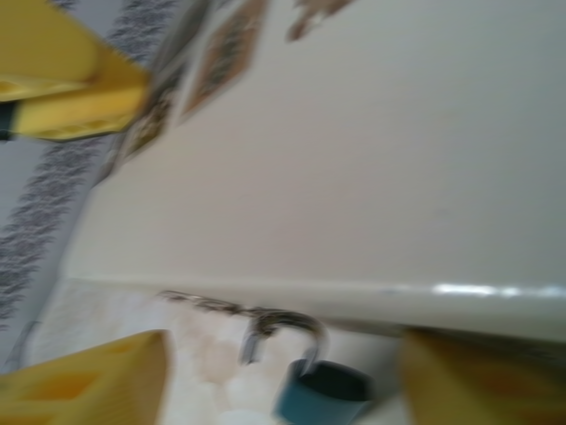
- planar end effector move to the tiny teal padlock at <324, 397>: Right: 11 millimeters, down: 19 millimeters.
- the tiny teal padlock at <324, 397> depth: 101 millimeters.
